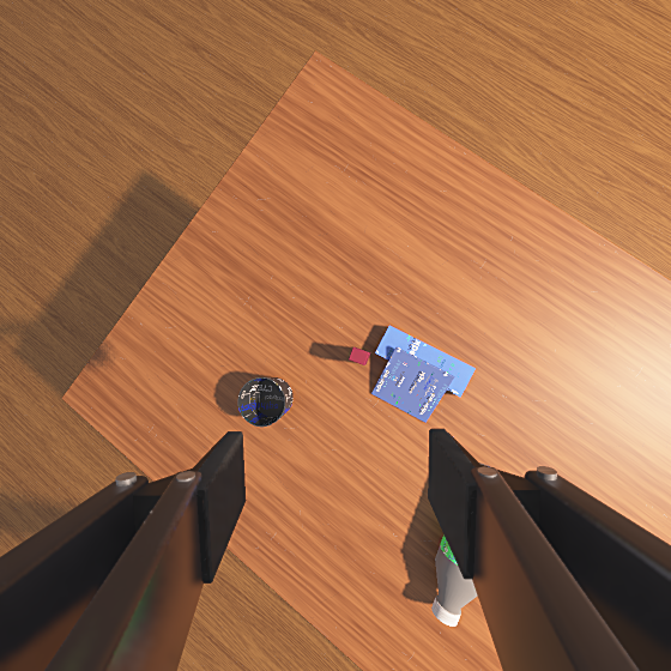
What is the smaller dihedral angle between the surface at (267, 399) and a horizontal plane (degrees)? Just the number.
0

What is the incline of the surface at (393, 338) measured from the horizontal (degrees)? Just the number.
0

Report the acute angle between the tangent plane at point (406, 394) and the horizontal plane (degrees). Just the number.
24

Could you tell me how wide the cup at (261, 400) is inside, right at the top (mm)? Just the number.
57

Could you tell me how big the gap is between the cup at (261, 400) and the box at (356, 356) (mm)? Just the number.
87

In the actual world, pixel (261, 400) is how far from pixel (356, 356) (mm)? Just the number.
154

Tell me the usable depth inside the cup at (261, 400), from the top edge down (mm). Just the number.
47

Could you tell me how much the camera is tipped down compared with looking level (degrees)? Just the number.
82

